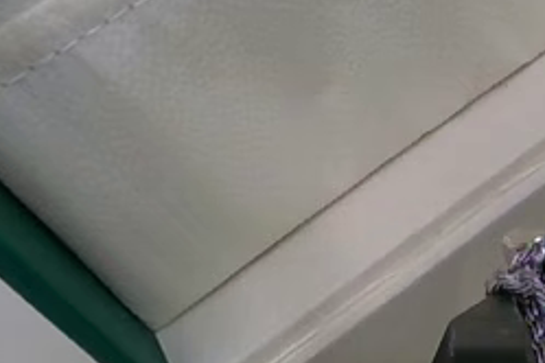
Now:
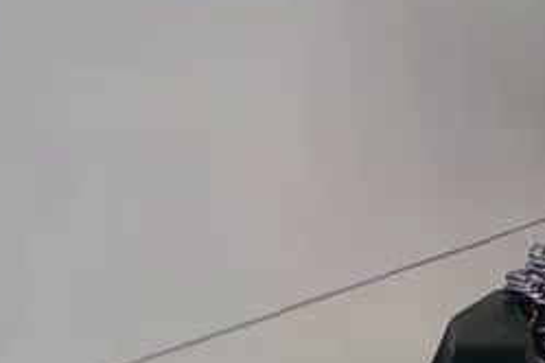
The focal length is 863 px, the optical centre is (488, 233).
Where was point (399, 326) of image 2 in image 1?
out of view
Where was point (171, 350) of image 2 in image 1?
out of view
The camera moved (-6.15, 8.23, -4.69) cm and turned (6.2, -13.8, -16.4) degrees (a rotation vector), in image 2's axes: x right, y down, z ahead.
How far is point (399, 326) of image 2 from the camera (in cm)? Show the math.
In image 1: out of view, so can't triangulate
Depth by eye ≈ 22.8 cm
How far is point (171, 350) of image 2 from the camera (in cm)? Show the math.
In image 1: out of view, so can't triangulate
Depth by eye ≈ 24.9 cm
